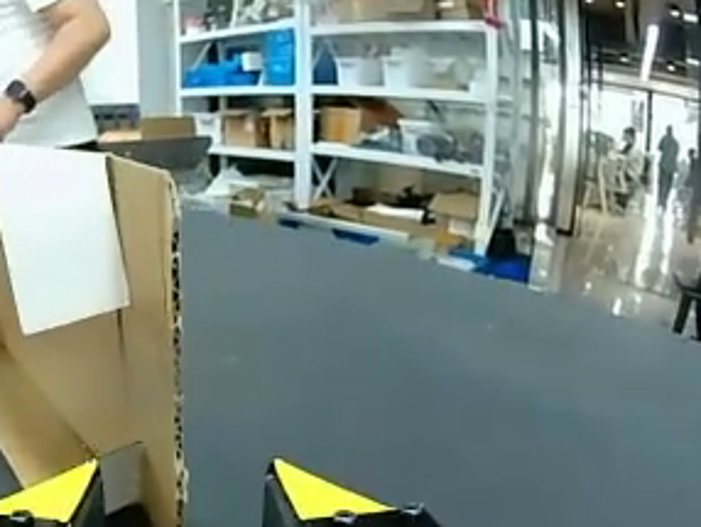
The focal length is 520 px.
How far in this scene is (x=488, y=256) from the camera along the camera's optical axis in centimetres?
261.5

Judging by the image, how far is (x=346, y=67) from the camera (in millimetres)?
2873

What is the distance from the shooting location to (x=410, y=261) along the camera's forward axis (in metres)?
0.57

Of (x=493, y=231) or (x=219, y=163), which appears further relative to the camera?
(x=219, y=163)

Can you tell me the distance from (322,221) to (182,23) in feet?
6.67

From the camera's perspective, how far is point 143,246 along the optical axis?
12.5cm

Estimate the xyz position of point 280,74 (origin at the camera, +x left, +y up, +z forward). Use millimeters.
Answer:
(384, 1175, 3063)

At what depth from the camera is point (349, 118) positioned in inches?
115.42

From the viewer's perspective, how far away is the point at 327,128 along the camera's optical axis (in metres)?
3.05

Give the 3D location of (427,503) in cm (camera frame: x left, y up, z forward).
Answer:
(-3.8, -9.9, 20.3)

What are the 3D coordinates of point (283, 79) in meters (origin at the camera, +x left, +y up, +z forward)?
(0.370, 1.140, 3.063)

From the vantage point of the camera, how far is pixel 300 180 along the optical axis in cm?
311.9

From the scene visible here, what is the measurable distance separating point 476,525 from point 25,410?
225 millimetres

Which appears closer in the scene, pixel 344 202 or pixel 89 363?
pixel 89 363

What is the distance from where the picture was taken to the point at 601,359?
361 mm

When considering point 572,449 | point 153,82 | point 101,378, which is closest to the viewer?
point 101,378

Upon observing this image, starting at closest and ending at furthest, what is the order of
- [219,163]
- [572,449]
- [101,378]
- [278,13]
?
[101,378] → [572,449] → [278,13] → [219,163]

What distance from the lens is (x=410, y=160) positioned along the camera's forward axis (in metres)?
2.66

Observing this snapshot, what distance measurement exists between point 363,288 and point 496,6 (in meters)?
2.32

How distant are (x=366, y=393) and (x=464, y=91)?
2.49 m

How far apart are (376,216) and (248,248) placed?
2.33 m

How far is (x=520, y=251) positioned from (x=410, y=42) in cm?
125.7

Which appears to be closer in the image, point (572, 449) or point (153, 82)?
point (572, 449)
